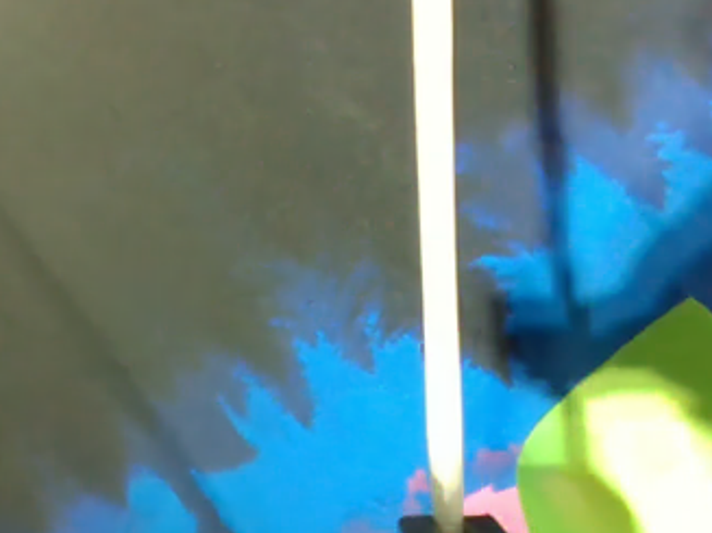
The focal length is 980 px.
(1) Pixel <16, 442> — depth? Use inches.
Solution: 18 inches.
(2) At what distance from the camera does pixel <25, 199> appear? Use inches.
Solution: 17 inches.
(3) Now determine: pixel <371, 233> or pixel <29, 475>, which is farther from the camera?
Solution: Pixel <29, 475>.
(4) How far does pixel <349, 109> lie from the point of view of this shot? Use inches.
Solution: 15 inches.
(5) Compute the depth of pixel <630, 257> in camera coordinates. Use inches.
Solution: 15 inches.
